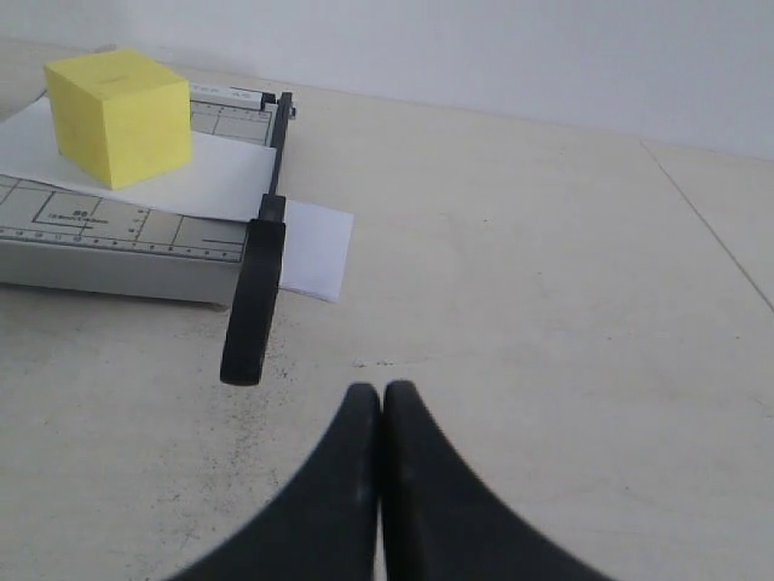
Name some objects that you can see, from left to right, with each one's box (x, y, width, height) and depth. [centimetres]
white paper sheet: [0, 98, 275, 124]; 41.1 cm
gray paper cutter: [0, 84, 295, 301]; 33.5 cm
yellow cube: [45, 50, 146, 139]; 35.8 cm
white paper sheet: [281, 201, 72, 100]; 44.3 cm

